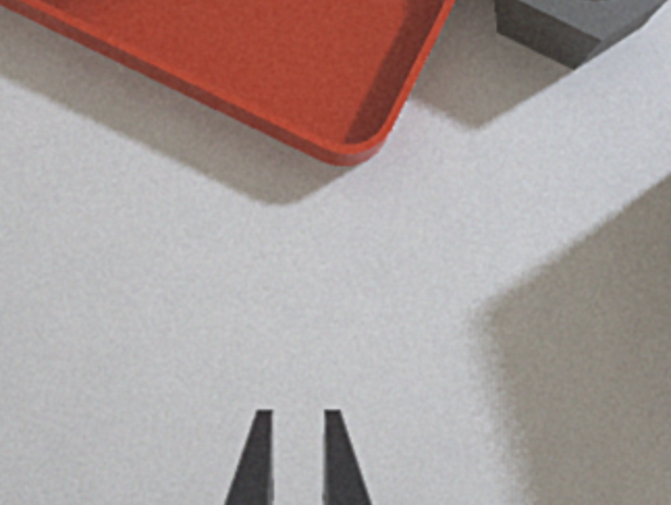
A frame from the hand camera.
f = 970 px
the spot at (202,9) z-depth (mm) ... 241
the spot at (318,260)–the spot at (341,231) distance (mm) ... 9
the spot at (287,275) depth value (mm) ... 234
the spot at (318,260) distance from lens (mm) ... 236
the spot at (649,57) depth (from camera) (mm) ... 252
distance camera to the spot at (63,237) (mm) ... 232
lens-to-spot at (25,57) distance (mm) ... 239
